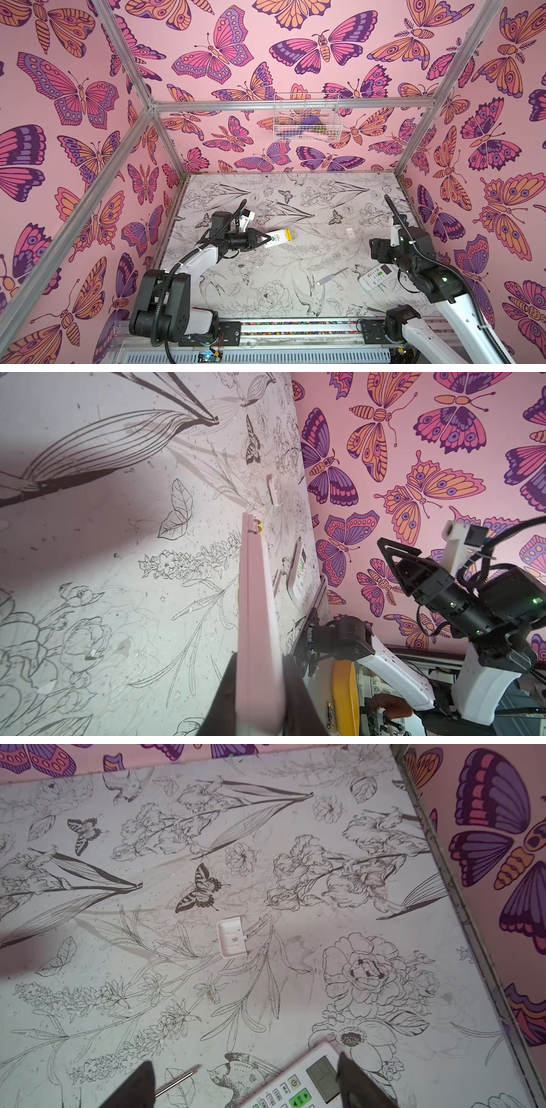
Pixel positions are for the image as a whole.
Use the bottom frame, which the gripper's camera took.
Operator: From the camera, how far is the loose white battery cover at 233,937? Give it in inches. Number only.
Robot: 12.8
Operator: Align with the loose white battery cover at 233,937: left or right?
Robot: left
